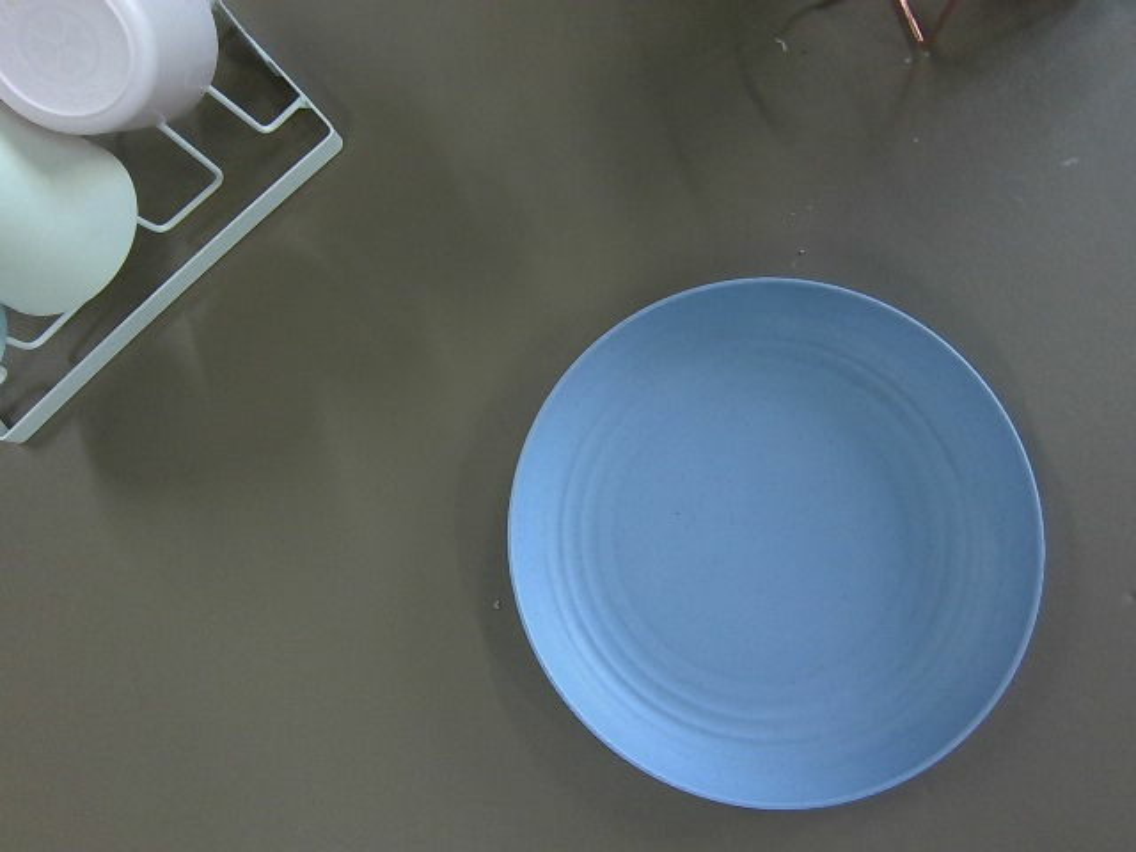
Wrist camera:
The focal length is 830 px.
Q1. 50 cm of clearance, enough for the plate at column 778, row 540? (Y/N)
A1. Y

